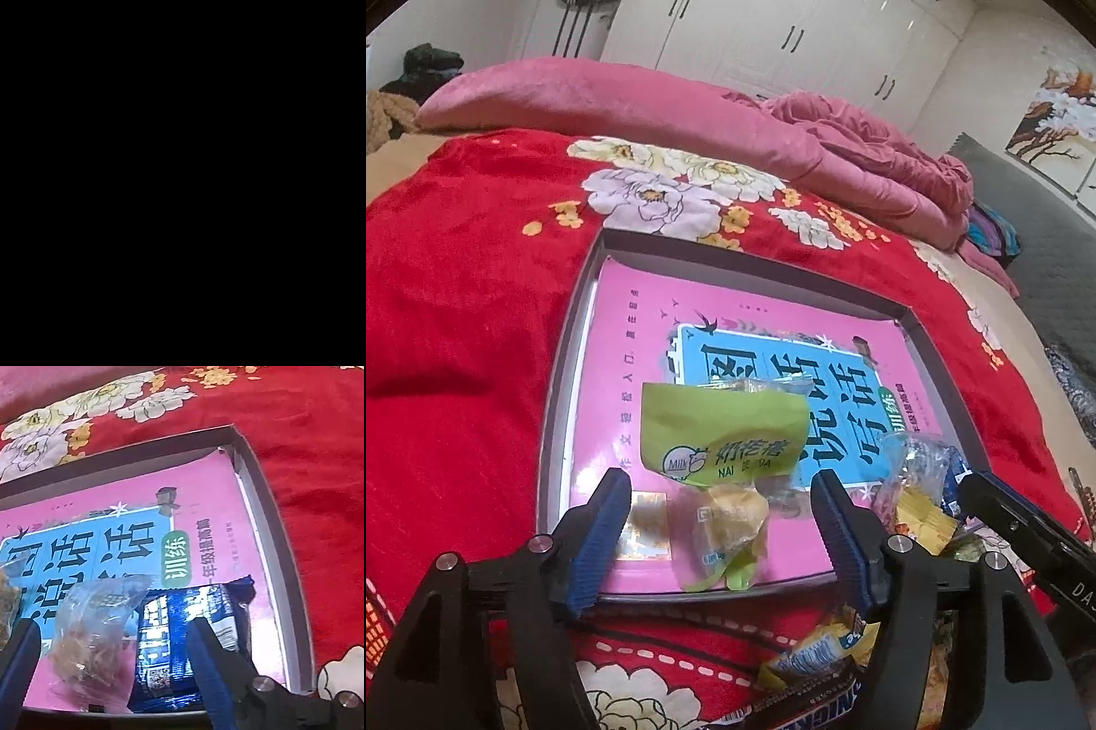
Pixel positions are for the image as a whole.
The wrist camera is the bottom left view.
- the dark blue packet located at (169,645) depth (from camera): 14.1 cm.
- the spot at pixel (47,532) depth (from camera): 25.7 cm.
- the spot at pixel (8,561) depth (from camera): 24.4 cm.
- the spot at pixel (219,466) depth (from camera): 25.7 cm.
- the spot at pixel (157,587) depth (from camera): 19.5 cm.
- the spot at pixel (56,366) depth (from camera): 53.7 cm.
